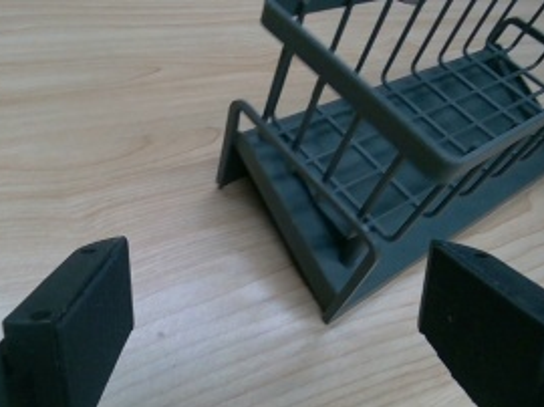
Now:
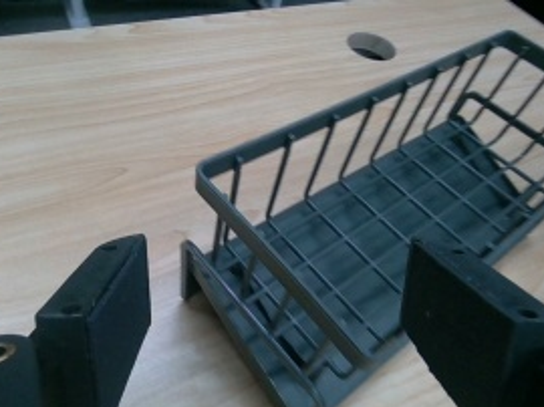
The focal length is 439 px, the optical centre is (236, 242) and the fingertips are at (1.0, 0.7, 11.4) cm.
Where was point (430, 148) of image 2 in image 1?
[470, 65]
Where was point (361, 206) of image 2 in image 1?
[405, 106]
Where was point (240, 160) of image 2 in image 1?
[306, 4]
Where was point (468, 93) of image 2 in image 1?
[508, 19]
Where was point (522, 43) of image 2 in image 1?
out of view
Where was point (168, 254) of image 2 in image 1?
[203, 146]
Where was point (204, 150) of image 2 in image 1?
[238, 61]
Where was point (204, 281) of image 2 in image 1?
[250, 153]
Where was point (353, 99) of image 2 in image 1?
out of view
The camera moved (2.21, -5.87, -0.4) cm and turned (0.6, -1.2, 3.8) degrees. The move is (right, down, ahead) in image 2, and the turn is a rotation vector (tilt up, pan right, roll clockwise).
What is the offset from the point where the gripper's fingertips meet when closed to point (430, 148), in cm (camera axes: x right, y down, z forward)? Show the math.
In image 1: (470, 65)
Lens distortion: small
With the camera's turn undone = (470, 65) rotated by (-0.6, 1.2, -3.8) degrees = (469, 53)
Parallax in y = 53 − 148 = -95 px
Pixels from centre = 53 − 242 = -189 px
Depth = (focal length × move down − pixels from centre × move ahead) ÷ parallax = (439 × (-5.87) − (-189) × (-0.4)) ÷ (-95) = (-2576.93 − 75.6) ÷ (-95) = -2652.53 ÷ (-95) = 27.9 cm
Right of the camera ≈ 12.5 cm
Down from the camera ≈ -6.1 cm
Offset = (right, down, depth) − fingertips = (12.5, -6.1, 27.9) − (1.0, 0.7, 11.4) = (11.5, -6.8, 16.5) cm
Between the fingers? no
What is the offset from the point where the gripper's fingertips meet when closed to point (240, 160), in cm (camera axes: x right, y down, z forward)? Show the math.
In image 1: (306, 4)
Lens distortion: small
With the camera's turn undone = (306, 4) rotated by (-0.6, 1.2, -3.8) degrees = (299, 5)
Parallax in y = 5 − 160 = -155 px
Pixels from centre = 5 − 242 = -237 px
Depth = (focal length × move down − pixels from centre × move ahead) ÷ parallax = (439 × (-5.87) − (-237) × (-0.4)) ÷ (-155) = (-2576.93 − 94.8) ÷ (-155) = -2671.73 ÷ (-155) = 17.2 cm
Right of the camera = (x − centre x) × depth ÷ focal length = (240 − 236) × 17.2 ÷ 439 = 0.2 cm
Down from the camera = (y − centre y) × depth ÷ focal length = (160 − 242) × 17.2 ÷ 439 = -3.2 cm
Offset = (right, down, depth) − fingertips = (0.2, -3.2, 17.2) − (1.0, 0.7, 11.4) = (-0.8, -3.9, 5.8) cm
Between the fingers? no
